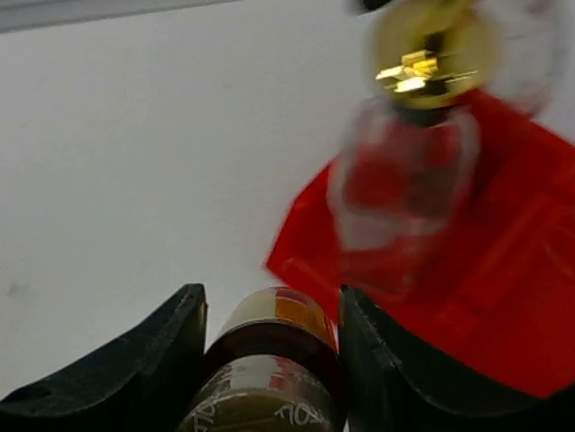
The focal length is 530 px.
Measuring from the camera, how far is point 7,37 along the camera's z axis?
487mm

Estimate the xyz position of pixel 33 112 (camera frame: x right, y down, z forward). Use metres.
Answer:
(-0.226, -0.092, 0.457)

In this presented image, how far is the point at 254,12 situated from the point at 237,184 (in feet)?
0.539

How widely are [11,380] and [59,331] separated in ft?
0.163

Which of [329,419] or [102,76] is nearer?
[329,419]

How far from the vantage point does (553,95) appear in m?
0.414

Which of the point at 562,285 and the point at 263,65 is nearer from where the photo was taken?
the point at 562,285

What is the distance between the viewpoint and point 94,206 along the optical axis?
0.422 metres

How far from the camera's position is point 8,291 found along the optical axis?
0.405 m

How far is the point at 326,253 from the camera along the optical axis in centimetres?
35.5

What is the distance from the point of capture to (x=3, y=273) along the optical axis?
411mm

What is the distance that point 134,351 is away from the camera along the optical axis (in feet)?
0.306

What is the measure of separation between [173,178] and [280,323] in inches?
12.96

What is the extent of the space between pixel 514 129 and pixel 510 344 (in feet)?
0.470

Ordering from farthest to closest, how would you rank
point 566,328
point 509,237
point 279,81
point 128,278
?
point 279,81 → point 128,278 → point 566,328 → point 509,237

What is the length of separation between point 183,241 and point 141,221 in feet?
0.131

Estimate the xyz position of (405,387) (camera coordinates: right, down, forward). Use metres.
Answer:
(0.017, 0.025, 0.076)

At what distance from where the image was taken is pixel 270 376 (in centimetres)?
8.5

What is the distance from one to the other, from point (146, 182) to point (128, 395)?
36.7cm

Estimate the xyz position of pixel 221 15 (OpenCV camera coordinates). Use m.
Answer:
(-0.060, -0.180, 0.469)

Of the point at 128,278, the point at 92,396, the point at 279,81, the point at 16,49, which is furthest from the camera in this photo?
the point at 16,49

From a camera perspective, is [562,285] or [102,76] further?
[102,76]

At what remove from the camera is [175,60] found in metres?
0.459
